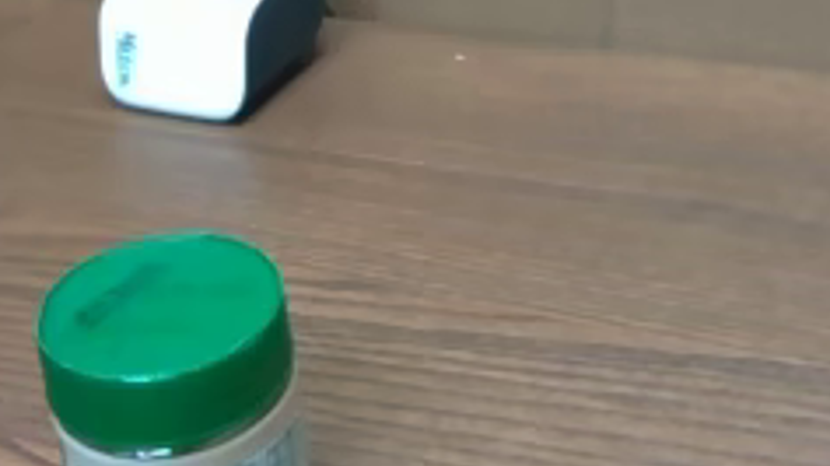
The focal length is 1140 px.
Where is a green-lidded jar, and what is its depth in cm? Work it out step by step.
Position in the image: (162, 334)
Opposite edges: (64, 445), (294, 399)
Span in the image = sqrt((294 - 64)^2 + (445 - 399)^2) = 235 px
Physical span: about 5.9 cm
Depth = focal length * physical span / span in the image = 1140 * 5.9 / 235 = 28.6 cm
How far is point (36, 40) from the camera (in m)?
0.707
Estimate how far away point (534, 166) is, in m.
0.530
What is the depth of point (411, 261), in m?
0.462
